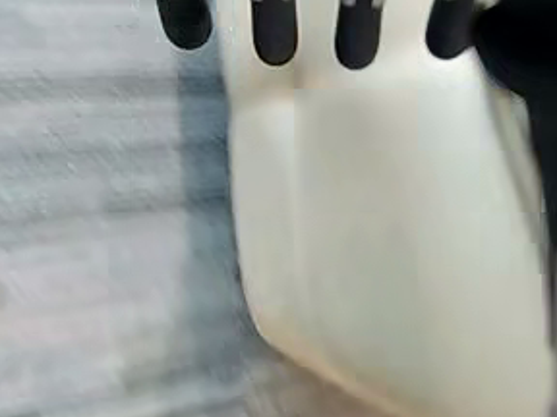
Q: Camera-to-spot at (64, 240) range?
A. 0.195 m B. 0.285 m C. 0.612 m D. 0.418 m
A: C
Q: Tell me which of the spot at (138, 209) and the spot at (525, 300) is more distant from the lens.
A. the spot at (138, 209) B. the spot at (525, 300)
A: A
Q: I'd like the distance from the camera to the spot at (12, 222).
A. 0.602 m B. 1.283 m C. 0.282 m D. 0.133 m
A: A
Q: Estimate the camera's range to the spot at (260, 101).
A. 0.271 m B. 1.206 m C. 0.571 m D. 0.128 m
A: C
Q: how far the spot at (12, 222) from the spot at (64, 240)
A. 0.345 m B. 0.047 m C. 0.091 m D. 0.177 m
A: B
Q: What's the spatial distance between the spot at (260, 101) and the spot at (47, 197)?
A. 0.220 m B. 0.116 m C. 0.061 m
A: A
Q: how far away is the spot at (47, 197) from the camera in this shot
A. 1.276 m B. 0.609 m C. 2.672 m
A: B
Q: Estimate the distance from the camera to the spot at (80, 190).
A. 0.292 m B. 0.616 m C. 0.201 m D. 0.424 m
A: B
